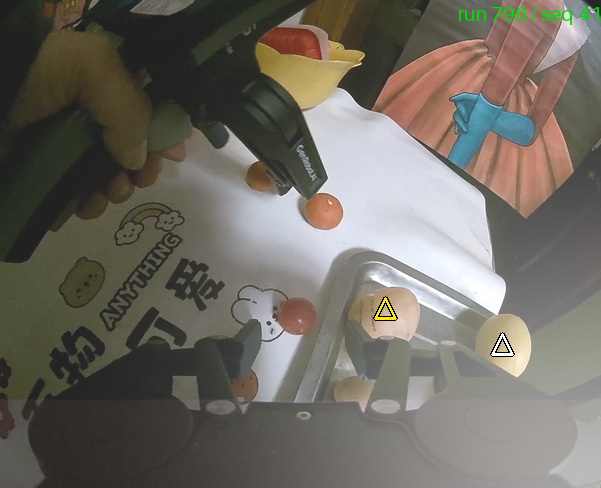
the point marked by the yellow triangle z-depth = 16.6 centimeters
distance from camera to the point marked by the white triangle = 18.1 centimeters
